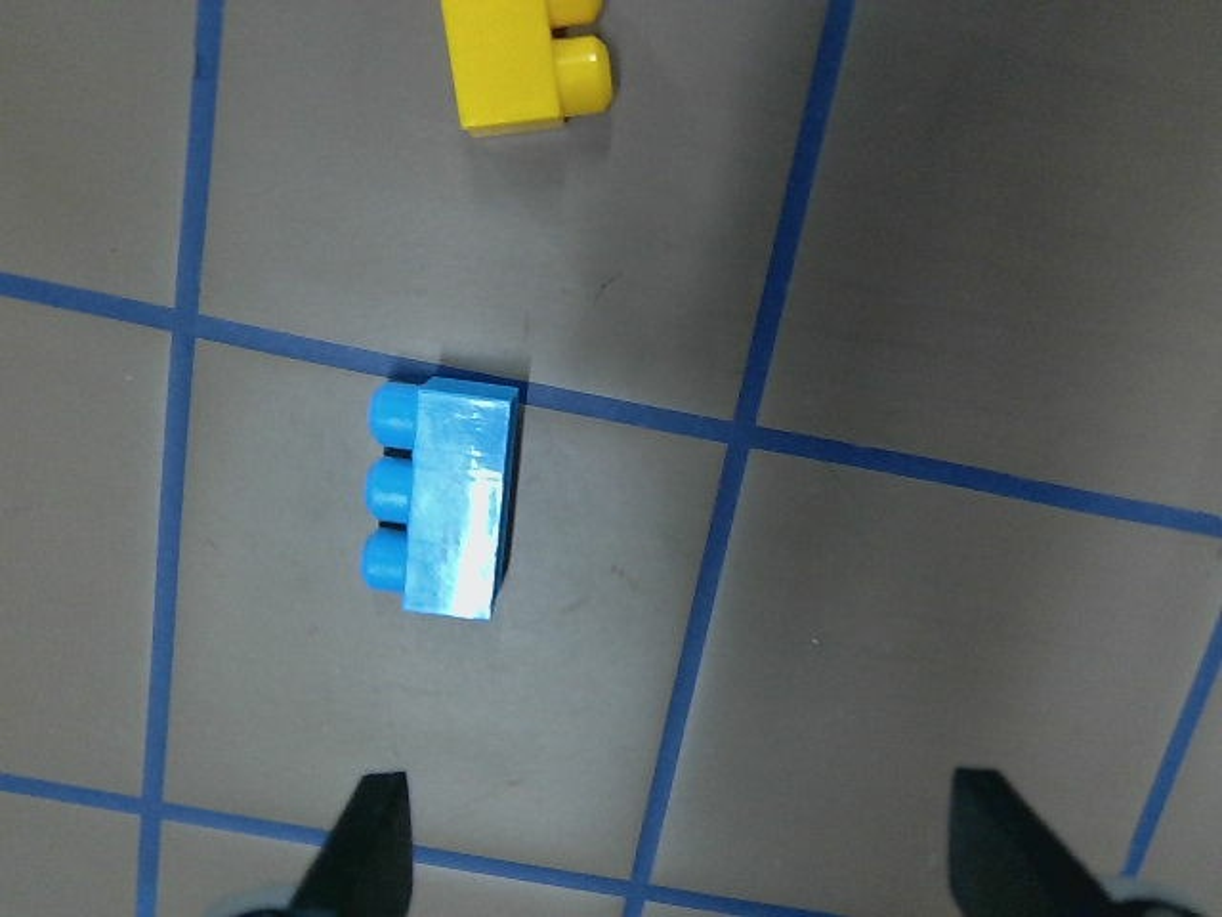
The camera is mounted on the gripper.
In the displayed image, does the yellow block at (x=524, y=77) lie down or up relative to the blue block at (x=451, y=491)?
up
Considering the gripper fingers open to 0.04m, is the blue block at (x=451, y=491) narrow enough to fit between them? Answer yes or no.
no
